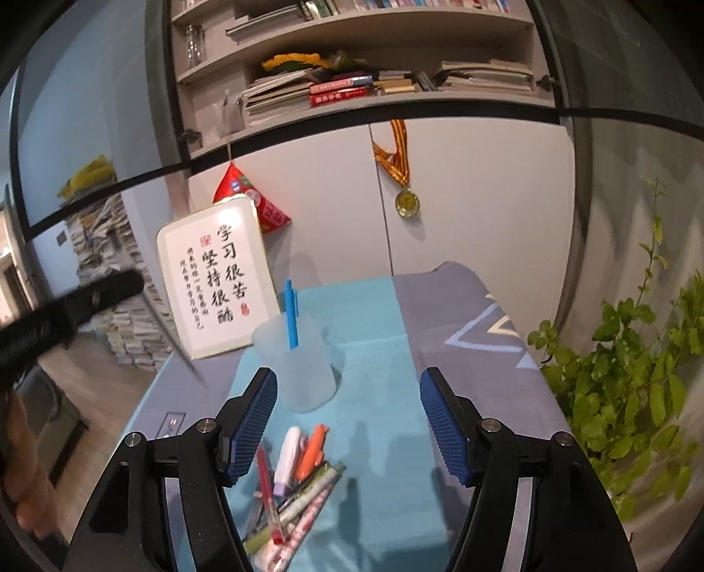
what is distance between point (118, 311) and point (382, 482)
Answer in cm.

Approximately 147.3 cm.

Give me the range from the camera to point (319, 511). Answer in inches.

The depth is 7.3 in.

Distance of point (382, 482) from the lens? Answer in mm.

That's 206 mm.

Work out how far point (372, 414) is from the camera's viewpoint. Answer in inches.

The depth is 10.9 in.

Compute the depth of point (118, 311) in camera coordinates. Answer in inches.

About 40.2 in from the camera.

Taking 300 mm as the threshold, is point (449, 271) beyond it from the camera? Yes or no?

Yes.

